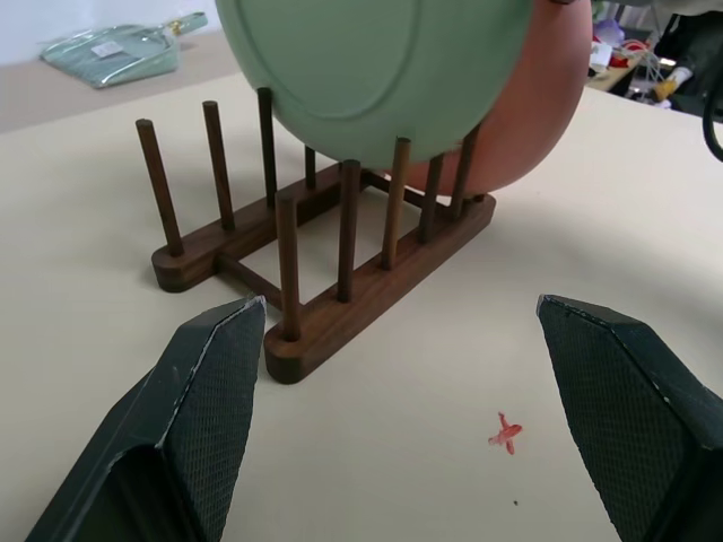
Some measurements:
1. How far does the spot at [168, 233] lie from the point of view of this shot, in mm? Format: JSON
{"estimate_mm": 245}
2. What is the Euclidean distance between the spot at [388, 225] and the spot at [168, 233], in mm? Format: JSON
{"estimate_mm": 120}
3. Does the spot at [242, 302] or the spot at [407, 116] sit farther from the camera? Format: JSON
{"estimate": "spot at [407, 116]"}
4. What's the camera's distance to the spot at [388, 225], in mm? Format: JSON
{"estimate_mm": 240}
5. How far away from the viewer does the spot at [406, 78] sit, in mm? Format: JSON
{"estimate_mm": 201}
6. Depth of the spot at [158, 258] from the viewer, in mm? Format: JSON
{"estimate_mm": 253}
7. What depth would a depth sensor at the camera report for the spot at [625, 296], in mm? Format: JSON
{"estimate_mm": 278}
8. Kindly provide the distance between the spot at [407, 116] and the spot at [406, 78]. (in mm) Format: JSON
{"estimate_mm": 19}
